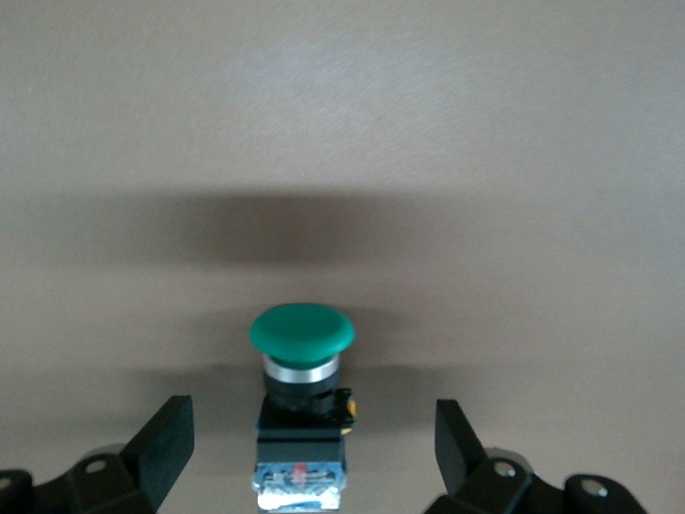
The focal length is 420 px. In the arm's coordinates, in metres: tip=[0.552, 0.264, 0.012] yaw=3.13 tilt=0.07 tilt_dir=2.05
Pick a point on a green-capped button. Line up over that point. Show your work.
Green-capped button: pixel (303, 397)
Going straight down, the gripper lands at: (317, 409)
Error right in the image ≈ -0.005 m
Error up in the image ≈ 0.012 m
Image right, in the arm's axes = (cos(yaw), sin(yaw)) = (cos(3.13), sin(3.13)) = (-1.000, 0.012)
Image up, in the arm's axes = (-sin(yaw), cos(yaw)) = (-0.012, -1.000)
Move = error right × image right + error up × image up = -0.005 × (-1.000, 0.012) + 0.012 × (-0.012, -1.000) = (0.005, -0.012) m
Target = tip + move = (0.552, 0.264) + (0.005, -0.012) = (0.557, 0.252) m
Length of the move = √(0.005² + (-0.012)²) = 0.013 m
Lined up before the move (within 0.02 m)? 0.013 < 0.02, so yes
